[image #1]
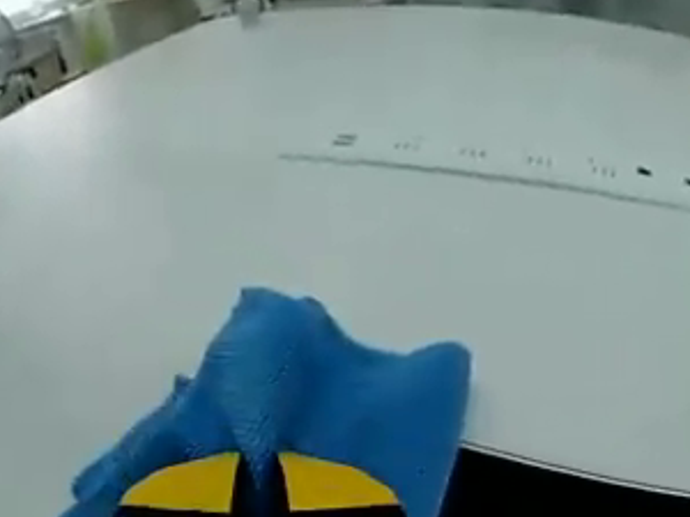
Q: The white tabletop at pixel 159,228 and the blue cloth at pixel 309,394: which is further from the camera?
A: The white tabletop is deeper.
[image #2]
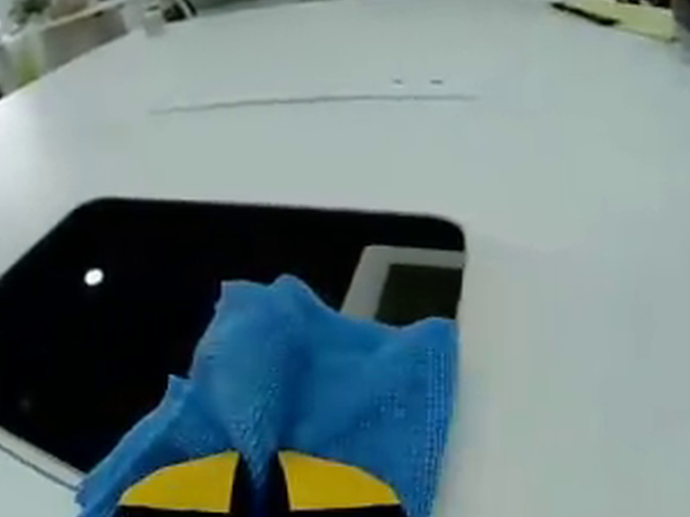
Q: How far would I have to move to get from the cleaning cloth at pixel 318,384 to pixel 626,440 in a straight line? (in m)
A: That's roughly 0.102 m.
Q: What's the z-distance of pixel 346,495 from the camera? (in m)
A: It's 0.091 m away.
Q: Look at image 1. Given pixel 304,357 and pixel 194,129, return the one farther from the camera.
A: Pixel 194,129 is farther.
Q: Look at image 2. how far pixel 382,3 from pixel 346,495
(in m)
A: That's roughly 0.853 m.
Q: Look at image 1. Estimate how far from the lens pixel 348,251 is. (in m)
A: 0.222 m.
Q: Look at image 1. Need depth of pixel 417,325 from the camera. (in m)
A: Pixel 417,325 sits about 0.182 m away.
